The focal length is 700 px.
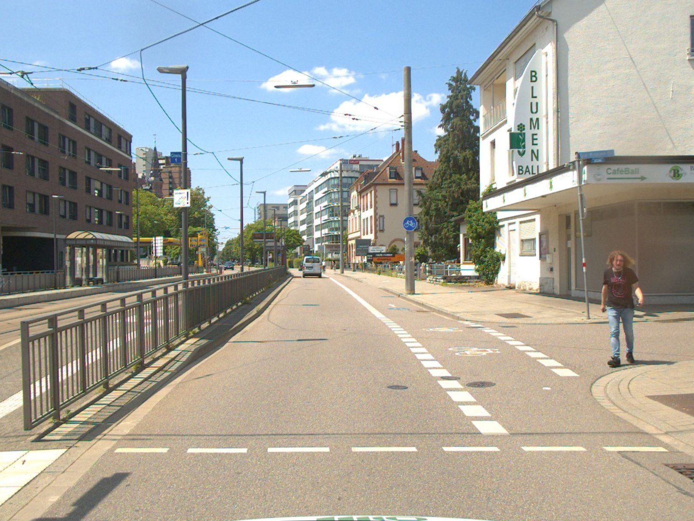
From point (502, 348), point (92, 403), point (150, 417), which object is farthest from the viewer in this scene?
point (502, 348)

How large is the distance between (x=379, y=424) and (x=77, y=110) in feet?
231

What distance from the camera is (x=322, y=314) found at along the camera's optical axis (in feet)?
65.4

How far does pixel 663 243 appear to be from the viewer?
63.0ft

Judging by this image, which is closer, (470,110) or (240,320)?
(240,320)

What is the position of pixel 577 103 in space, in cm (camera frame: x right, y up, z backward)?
(825, 536, -2525)

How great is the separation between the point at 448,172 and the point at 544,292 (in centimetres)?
3035

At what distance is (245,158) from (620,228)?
1215 centimetres

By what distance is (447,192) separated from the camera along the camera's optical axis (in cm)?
5459

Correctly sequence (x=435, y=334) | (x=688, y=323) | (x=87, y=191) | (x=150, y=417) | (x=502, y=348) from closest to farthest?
(x=150, y=417) → (x=502, y=348) → (x=435, y=334) → (x=688, y=323) → (x=87, y=191)

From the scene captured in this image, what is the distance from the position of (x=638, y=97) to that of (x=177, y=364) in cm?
2097

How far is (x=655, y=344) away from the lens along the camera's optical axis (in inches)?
456

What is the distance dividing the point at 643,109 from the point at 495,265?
409 inches

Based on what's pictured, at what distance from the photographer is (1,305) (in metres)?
24.9

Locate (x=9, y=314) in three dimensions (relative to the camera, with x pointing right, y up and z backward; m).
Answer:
(-11.02, -1.69, -22.67)

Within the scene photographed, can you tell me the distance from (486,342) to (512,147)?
1502 centimetres

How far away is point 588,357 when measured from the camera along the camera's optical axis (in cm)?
1041

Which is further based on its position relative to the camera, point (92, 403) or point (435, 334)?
point (435, 334)

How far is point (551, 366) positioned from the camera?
965 cm

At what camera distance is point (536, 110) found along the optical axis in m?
25.8

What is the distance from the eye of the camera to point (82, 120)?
70912 mm

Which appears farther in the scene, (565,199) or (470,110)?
(470,110)

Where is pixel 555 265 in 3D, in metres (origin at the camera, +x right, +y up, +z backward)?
(7.54, -0.15, -25.41)
